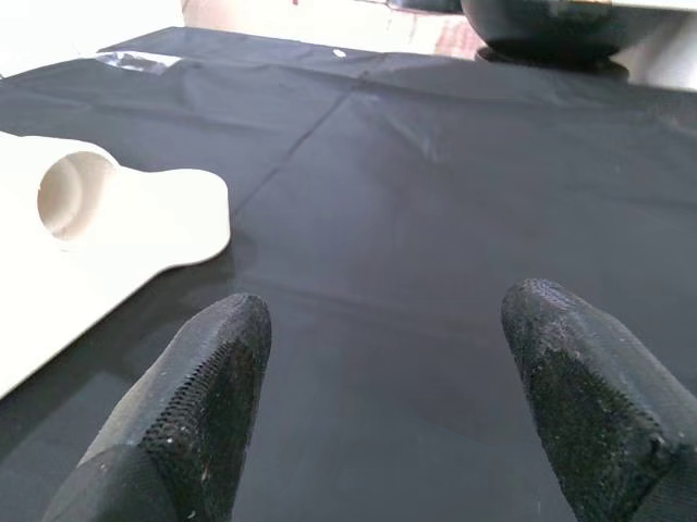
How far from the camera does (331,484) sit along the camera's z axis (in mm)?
181

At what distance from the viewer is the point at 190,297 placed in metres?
0.271

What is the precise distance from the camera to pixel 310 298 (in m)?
0.274

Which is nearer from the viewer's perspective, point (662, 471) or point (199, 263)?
point (662, 471)

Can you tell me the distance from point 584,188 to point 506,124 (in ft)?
0.492

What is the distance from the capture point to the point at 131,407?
0.062m

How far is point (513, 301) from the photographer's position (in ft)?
0.312

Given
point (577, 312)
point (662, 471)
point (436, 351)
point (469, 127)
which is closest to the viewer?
point (662, 471)

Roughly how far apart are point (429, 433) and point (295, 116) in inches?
16.11

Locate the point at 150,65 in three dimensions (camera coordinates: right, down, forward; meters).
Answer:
(-0.297, -0.280, 0.644)

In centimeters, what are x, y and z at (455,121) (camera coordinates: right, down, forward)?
(12.2, -16.1, 52.6)

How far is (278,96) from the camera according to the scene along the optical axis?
56.8 cm

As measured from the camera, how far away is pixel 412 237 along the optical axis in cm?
33.5

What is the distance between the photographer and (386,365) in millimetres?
236

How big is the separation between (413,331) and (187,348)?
0.658ft

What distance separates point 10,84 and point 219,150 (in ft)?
1.108

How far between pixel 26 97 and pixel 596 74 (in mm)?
851

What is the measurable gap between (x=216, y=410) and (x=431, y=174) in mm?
373

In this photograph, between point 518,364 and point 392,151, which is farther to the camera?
point 392,151

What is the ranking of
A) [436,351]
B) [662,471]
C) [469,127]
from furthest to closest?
[469,127] > [436,351] > [662,471]

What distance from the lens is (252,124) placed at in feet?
1.612

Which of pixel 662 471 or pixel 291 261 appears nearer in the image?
pixel 662 471

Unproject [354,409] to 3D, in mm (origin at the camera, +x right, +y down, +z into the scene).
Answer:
(1, 73, 211)
